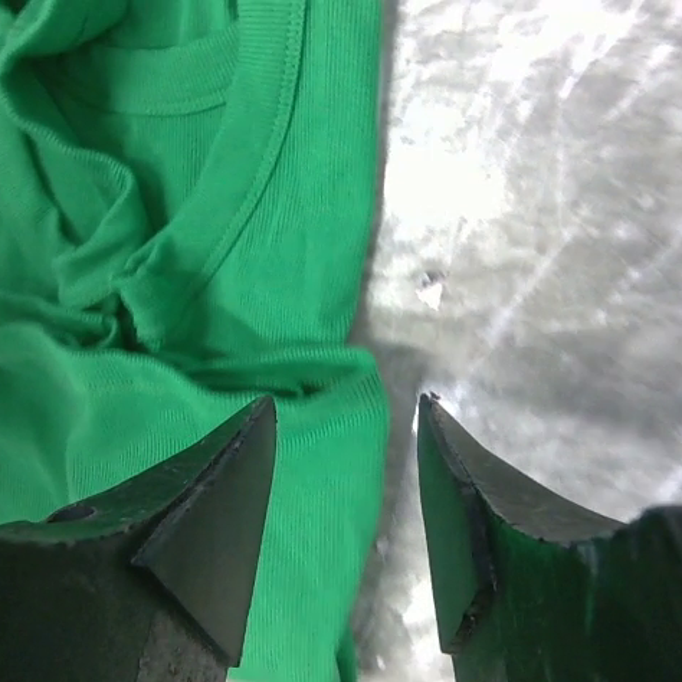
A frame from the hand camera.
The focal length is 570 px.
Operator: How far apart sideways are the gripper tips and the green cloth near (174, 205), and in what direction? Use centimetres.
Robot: 6.9 centimetres to the left to line up with the green cloth.
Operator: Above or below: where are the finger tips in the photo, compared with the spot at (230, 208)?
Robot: In the photo, the finger tips are below the spot at (230, 208).
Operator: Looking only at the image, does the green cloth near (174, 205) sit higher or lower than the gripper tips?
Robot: The green cloth near (174, 205) is higher in the image.
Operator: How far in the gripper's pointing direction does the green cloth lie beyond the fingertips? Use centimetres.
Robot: 10.0 centimetres more.
